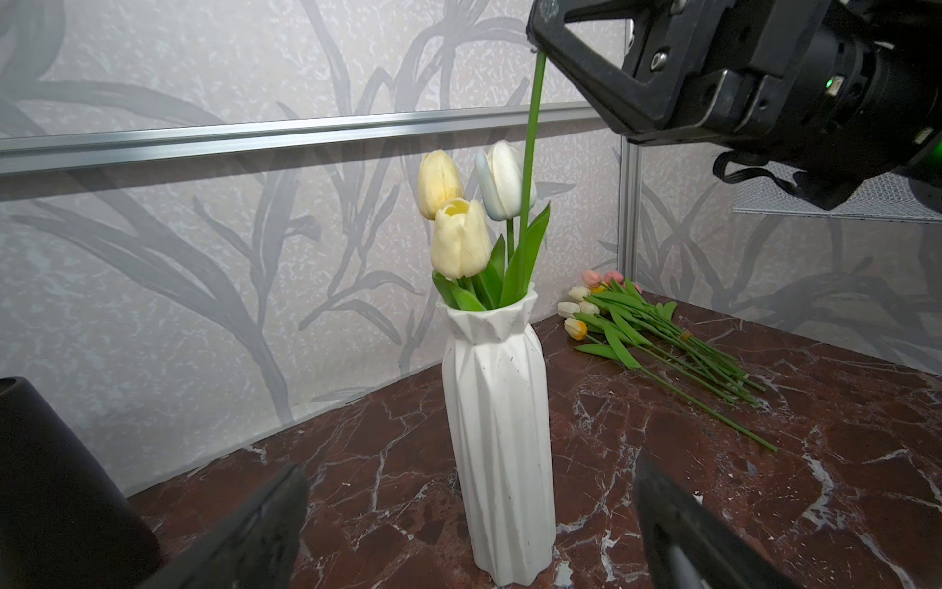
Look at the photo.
If a divider is placed between the black vase seen at [109, 555] and the white vase seen at [492, 366], on which side of it in the image does the black vase seen at [109, 555] end up, right or left?
Answer:
Left
Which of the two gets the smaller horizontal pixel coordinate, the white vase seen at [492, 366] or the black vase seen at [109, 555]?
Answer:
The black vase
